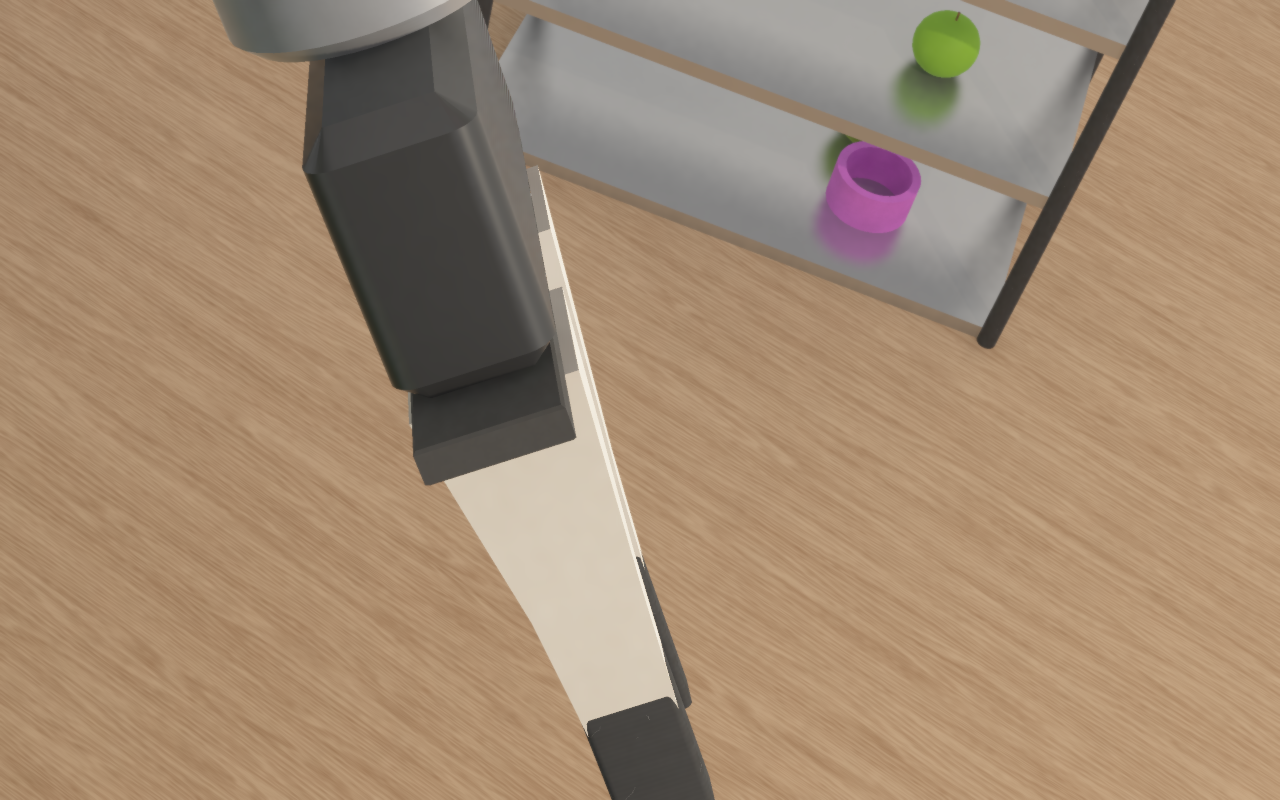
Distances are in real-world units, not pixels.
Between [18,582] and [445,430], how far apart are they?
154.6 centimetres

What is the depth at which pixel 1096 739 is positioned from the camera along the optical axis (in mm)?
1861

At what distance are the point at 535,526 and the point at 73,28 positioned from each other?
1995mm

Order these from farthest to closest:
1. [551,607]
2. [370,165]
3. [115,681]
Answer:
[115,681] → [551,607] → [370,165]

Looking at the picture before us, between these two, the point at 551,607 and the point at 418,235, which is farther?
the point at 551,607

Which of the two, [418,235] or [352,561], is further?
[352,561]

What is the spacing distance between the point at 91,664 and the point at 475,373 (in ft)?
4.909

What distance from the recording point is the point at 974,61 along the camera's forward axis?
6.763 ft

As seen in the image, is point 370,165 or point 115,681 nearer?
point 370,165

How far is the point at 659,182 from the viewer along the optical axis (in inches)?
86.11

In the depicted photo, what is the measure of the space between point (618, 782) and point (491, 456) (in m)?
0.104

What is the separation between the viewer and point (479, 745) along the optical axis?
1723mm

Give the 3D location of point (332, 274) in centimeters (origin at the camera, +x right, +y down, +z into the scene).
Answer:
(-31.2, -12.7, 202.8)

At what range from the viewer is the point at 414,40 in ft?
0.943

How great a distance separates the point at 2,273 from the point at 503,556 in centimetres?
173.1

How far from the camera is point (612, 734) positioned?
35.5 centimetres

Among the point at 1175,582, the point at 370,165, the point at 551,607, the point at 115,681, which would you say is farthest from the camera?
the point at 1175,582

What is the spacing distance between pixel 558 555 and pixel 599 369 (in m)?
1.697

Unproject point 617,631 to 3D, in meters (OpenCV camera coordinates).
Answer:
(-0.004, 0.040, 0.342)

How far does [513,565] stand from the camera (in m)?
0.326

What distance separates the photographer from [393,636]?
177.4 cm

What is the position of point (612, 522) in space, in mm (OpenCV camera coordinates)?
(-4, 20, 323)

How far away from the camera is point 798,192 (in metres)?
2.223
